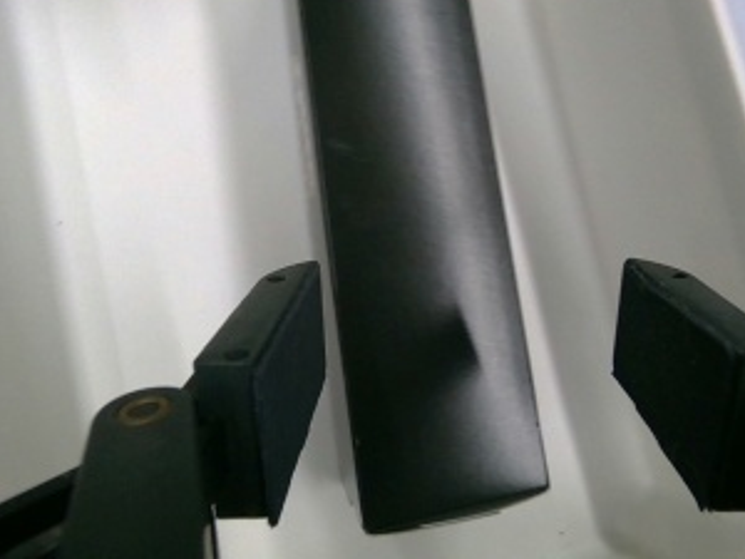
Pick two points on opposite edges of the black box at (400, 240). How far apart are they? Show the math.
Physical span ≈ 4.6 cm
Endpoints: (329, 250), (504, 227)
Span in pixels = √((504 − 329)² + (250 − 227)²) = 177 px
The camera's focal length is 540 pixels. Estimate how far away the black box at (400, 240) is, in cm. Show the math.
Depth = focal length × physical span ÷ span in pixels = 540 × 4.6 ÷ 177 = 14.0 cm
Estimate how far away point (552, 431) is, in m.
0.202
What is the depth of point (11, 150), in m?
0.161
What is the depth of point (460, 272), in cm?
13.9
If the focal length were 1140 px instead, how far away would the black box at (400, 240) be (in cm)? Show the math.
Depth = focal length × physical span ÷ span in pixels = 1140 × 4.6 ÷ 177 = 29.6 cm
